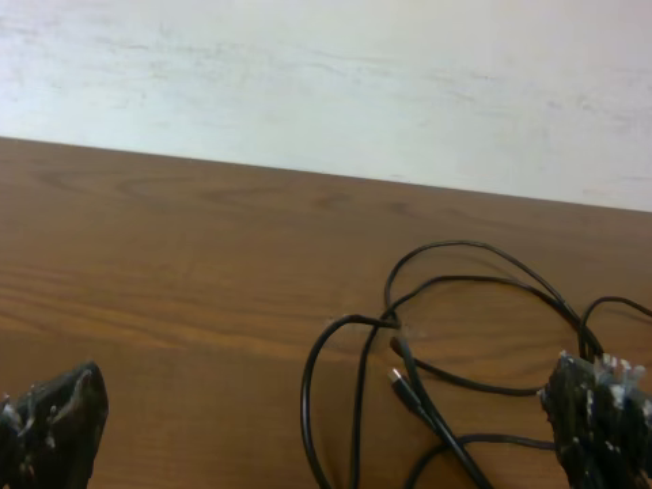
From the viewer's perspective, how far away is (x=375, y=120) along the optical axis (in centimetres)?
56.1

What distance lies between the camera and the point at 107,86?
1.809 ft

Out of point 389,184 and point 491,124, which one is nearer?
point 491,124

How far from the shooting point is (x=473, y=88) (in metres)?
0.54

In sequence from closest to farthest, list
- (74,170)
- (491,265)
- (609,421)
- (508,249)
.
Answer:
(609,421) < (491,265) < (508,249) < (74,170)

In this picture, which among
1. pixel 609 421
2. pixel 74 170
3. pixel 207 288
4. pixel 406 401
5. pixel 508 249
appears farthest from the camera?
pixel 74 170

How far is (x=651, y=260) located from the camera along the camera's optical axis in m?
0.51

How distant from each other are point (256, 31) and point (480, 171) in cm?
33.5

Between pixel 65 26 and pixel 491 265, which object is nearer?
pixel 491 265

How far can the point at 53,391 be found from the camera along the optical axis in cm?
7.8

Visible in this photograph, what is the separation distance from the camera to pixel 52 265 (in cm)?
37.8

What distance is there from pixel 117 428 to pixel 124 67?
1.476 ft

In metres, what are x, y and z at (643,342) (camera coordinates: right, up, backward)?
(0.275, -0.085, -0.384)

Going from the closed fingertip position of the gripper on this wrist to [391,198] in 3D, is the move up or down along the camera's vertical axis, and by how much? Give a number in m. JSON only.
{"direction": "up", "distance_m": 0.093}

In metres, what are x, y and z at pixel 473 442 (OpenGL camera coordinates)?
(0.094, -0.126, -0.281)

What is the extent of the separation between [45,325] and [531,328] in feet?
1.28

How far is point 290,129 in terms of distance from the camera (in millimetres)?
571

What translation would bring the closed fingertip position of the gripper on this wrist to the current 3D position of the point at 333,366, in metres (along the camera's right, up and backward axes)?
(0.007, -0.054, -0.226)

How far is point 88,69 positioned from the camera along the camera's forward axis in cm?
54.2

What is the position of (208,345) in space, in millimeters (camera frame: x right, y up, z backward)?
(-87, -74, -323)

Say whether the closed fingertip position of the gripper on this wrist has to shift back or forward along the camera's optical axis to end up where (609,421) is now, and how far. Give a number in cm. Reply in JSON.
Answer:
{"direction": "back", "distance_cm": 1.9}

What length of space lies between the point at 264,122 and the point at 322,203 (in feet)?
0.44

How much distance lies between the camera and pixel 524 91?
53.6 cm

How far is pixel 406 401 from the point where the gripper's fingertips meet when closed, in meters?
0.22

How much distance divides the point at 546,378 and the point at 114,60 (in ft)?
1.89

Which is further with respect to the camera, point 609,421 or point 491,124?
point 491,124

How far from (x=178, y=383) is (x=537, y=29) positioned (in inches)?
20.52
